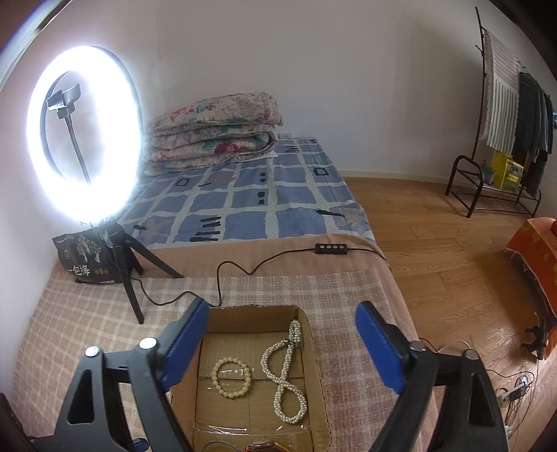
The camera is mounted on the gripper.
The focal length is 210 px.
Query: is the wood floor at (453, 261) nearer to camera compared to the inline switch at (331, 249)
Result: nope
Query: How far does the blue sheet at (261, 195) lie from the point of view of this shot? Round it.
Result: Depth: 69 cm.
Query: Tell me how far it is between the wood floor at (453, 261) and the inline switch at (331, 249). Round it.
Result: Around 84 cm, point to point.
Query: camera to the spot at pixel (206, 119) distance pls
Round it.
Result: Close to 78 cm.
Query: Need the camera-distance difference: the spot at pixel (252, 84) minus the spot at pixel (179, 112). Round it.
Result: Around 30 cm deeper.
